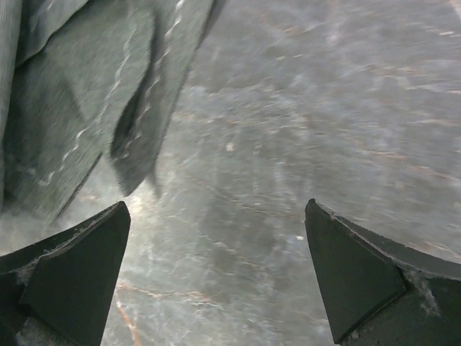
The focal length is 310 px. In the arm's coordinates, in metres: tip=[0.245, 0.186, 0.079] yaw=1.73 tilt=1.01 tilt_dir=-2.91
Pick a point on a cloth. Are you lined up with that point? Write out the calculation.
Cloth: pixel (50, 76)
Where the gripper would land if lowered straight down: (227, 209)
Offset right in the image ≈ -0.139 m
Offset up in the image ≈ 0.102 m
Image right, in the arm's axes = (cos(yaw), sin(yaw)) = (cos(1.73), sin(1.73)) = (-0.159, 0.987)
Image up, in the arm's axes = (-sin(yaw), cos(yaw)) = (-0.987, -0.159)
Move = offset right × image right + offset up × image up = -0.139 × (-0.159, 0.987) + 0.102 × (-0.987, -0.159) = (-0.079, -0.153) m
Target = tip + move = (0.245, 0.186) + (-0.079, -0.153) = (0.166, 0.033) m
Length of the move = √((-0.079)² + (-0.153)²) = 0.172 m
Lined up (within 0.02 m)? 0.172 ≥ 0.02, so no
